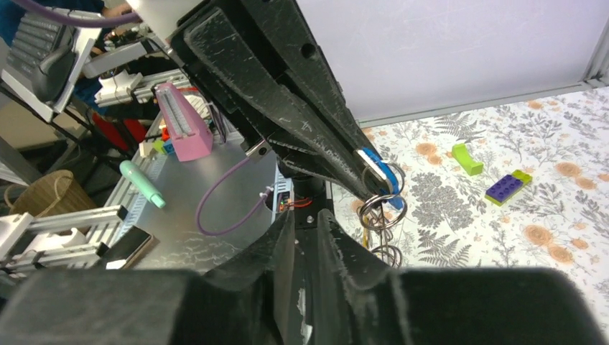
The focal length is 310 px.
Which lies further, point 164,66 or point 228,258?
point 164,66

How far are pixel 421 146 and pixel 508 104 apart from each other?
0.879ft

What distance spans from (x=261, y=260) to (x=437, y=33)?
833 millimetres

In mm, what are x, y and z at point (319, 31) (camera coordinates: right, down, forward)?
(30, -349, 746)

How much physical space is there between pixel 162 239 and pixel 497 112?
84.0 cm

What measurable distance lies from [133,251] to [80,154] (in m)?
2.214

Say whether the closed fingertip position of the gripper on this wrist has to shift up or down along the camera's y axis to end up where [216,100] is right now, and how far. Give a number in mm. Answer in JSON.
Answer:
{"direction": "up", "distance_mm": 62}

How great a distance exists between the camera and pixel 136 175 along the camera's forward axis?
808mm

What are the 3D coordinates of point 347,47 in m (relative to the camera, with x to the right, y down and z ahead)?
(0.101, -0.321, 0.775)

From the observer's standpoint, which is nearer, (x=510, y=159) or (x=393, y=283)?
(x=393, y=283)

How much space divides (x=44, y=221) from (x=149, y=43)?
1.718 feet

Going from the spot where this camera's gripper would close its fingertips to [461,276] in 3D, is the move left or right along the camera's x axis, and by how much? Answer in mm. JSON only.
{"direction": "right", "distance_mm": 17}

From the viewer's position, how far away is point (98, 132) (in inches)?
93.51

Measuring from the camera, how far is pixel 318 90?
154 millimetres

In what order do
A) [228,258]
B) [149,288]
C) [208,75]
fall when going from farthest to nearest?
[228,258]
[208,75]
[149,288]

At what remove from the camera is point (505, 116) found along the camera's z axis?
74.1 cm

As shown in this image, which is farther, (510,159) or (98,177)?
(98,177)

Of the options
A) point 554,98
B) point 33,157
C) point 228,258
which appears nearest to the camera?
point 228,258

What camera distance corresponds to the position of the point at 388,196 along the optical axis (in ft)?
0.495

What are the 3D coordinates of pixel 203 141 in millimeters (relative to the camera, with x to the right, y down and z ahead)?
(-286, -96, 853)

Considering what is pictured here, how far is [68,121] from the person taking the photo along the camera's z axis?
2.168 metres

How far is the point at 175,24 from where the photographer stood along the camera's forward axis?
154 millimetres

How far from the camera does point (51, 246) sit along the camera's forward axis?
719 millimetres

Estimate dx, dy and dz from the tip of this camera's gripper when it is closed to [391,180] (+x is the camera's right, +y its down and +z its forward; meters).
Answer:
(0.042, -0.016, 0.001)

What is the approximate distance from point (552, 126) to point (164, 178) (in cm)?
95.2

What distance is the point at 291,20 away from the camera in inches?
5.86

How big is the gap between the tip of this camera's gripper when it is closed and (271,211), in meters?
0.532
